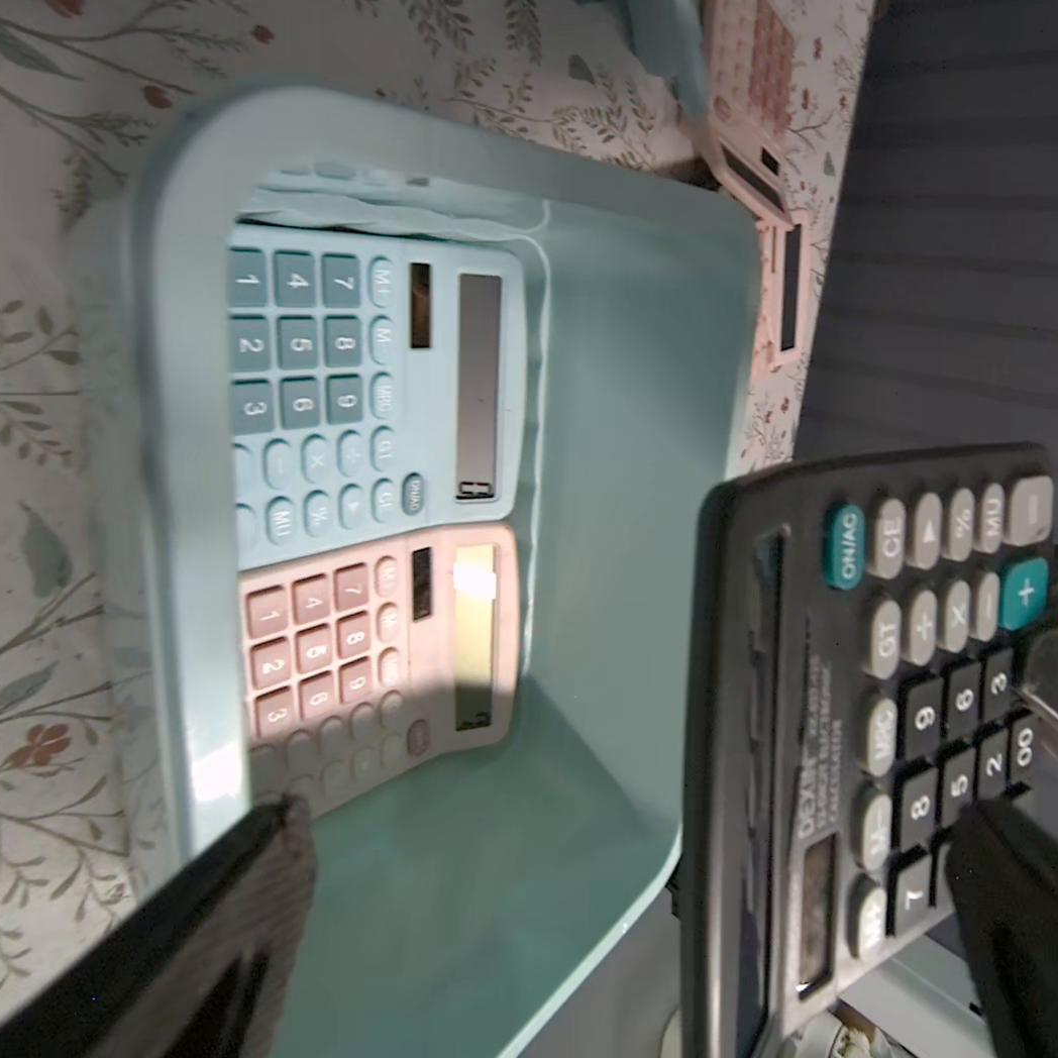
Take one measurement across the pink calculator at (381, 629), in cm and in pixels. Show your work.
Physical size ~ 11.4 cm
Edges: (375, 540), (393, 777)
Size in pixels = sqrt((393 - 375)**2 + (777 - 540)**2) = 238 px
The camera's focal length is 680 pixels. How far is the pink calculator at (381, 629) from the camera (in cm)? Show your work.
Distance = focal length * physical size / size in pixels = 680 * 11.4 / 238 = 32.6 cm
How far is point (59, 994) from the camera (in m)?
0.064
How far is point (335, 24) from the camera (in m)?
0.260
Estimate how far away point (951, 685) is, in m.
0.166
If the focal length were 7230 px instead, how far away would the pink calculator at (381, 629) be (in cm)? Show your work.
Distance = focal length * physical size / size in pixels = 7230 * 11.4 / 238 = 346.3 cm
